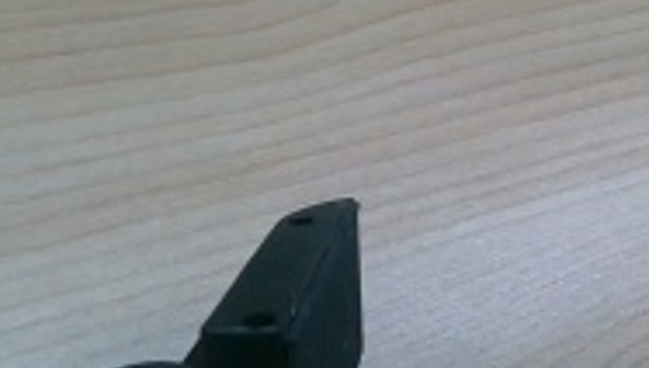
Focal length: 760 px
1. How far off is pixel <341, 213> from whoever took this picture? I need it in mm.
98
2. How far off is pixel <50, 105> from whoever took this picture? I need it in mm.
163
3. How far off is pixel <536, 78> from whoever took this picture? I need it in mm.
180
